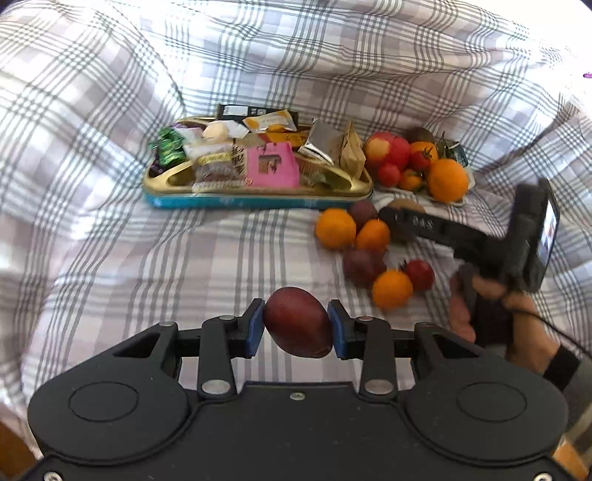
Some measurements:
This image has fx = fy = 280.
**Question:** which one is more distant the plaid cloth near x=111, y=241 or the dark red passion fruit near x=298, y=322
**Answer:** The plaid cloth.

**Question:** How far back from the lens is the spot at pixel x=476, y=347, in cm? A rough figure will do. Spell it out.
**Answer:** Seven centimetres.

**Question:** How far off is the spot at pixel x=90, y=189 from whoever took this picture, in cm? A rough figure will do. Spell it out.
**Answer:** Twenty-seven centimetres.

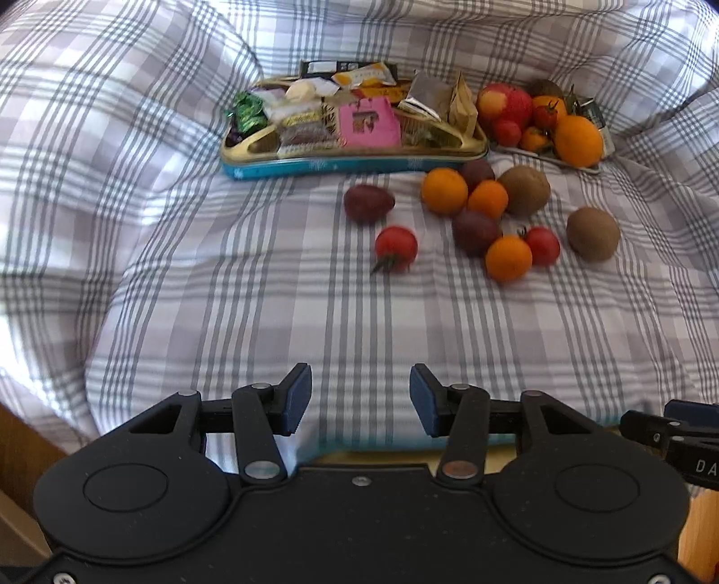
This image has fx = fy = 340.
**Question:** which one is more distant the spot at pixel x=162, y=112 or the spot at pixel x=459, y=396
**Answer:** The spot at pixel x=162, y=112.

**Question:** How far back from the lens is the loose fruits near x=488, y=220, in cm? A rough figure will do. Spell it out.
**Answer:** Twenty-six centimetres.

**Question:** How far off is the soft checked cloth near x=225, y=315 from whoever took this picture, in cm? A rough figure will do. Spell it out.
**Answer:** Twenty-four centimetres.

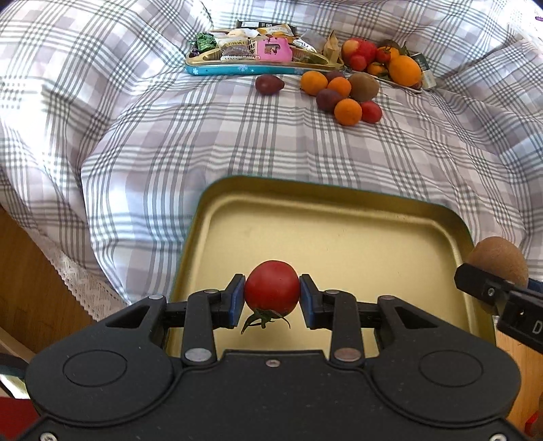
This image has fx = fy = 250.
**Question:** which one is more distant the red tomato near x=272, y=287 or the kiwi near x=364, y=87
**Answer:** The kiwi.

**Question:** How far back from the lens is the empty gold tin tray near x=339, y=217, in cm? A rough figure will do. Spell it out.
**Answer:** Twenty-seven centimetres.

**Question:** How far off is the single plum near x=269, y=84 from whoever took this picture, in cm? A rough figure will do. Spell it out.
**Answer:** Thirty-four centimetres.

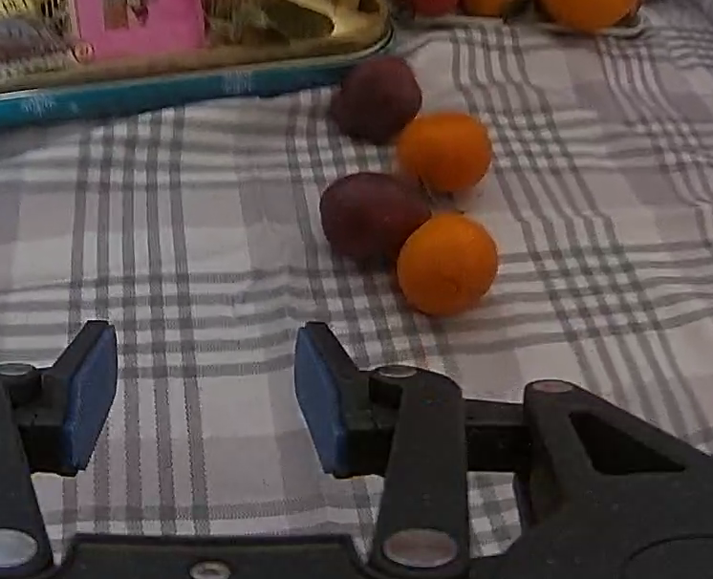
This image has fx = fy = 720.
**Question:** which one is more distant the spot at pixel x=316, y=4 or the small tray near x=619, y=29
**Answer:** The small tray near x=619, y=29.

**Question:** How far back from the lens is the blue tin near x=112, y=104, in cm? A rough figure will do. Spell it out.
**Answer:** Thirty-two centimetres.

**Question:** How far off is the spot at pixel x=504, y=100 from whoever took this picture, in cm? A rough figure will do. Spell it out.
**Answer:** Thirty-seven centimetres.

